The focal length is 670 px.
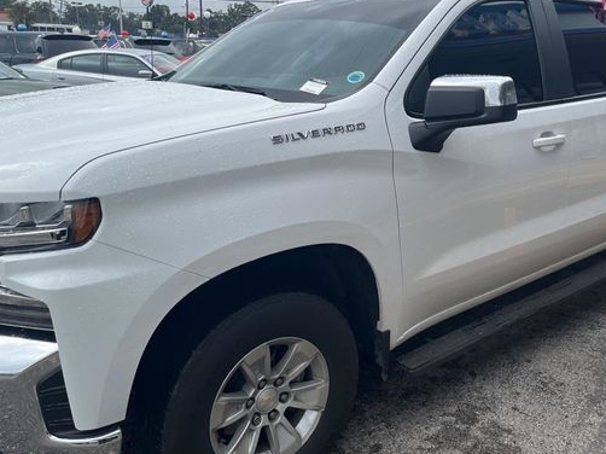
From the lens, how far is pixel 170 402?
2.05 metres

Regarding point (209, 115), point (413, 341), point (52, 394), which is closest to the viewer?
point (52, 394)

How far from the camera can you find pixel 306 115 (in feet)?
7.37

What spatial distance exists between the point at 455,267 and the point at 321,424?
0.86 meters

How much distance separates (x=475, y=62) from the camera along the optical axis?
2880 mm

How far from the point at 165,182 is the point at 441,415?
6.06 feet

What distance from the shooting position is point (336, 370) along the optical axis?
250 centimetres

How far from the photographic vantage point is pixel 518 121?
296cm

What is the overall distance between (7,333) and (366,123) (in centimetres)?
133

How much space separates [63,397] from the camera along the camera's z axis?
1.85 meters

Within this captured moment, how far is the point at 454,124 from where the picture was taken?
245 centimetres

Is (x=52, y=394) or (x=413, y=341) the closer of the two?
(x=52, y=394)

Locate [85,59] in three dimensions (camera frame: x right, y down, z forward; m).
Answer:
(-3.64, -2.80, 11.28)

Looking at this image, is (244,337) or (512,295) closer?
(244,337)

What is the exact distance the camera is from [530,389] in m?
3.29

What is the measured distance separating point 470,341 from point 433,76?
1178 millimetres

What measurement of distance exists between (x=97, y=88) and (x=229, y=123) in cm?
109

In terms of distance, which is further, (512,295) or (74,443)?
(512,295)

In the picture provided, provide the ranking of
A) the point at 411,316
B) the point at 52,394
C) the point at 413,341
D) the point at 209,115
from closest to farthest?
the point at 52,394 → the point at 209,115 → the point at 411,316 → the point at 413,341

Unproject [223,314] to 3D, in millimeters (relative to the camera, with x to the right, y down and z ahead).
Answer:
(-252, 279, 2147)

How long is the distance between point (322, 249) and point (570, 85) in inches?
70.3

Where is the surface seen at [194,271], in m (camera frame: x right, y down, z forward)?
(-0.31, 0.13, 1.95)

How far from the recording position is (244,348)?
215 cm
